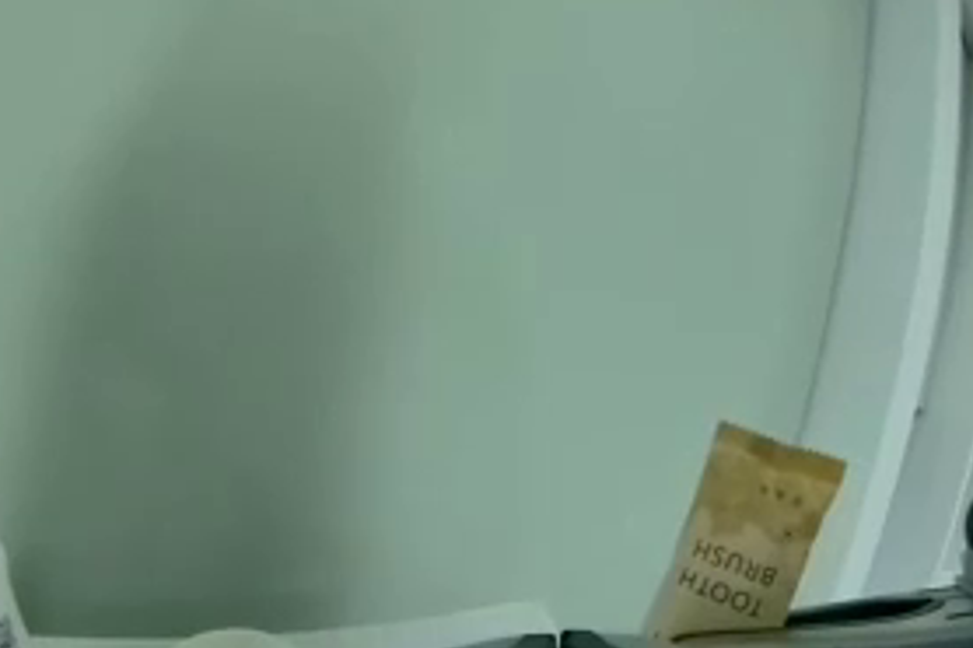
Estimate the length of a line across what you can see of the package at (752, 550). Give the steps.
Physical span: about 4.1 cm
Edges: (686, 526), (804, 569)
Span in pixels = sqrt((804 - 686)^2 + (569 - 526)^2) = 126 px
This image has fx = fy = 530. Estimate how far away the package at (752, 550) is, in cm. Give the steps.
Depth = focal length * physical span / span in pixels = 530 * 4.1 / 126 = 17.2 cm
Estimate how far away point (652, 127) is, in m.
0.578
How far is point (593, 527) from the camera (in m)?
0.648
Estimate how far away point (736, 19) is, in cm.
63.7
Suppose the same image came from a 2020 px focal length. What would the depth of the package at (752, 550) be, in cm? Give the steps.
Depth = focal length * physical span / span in pixels = 2020 * 4.1 / 126 = 65.7 cm
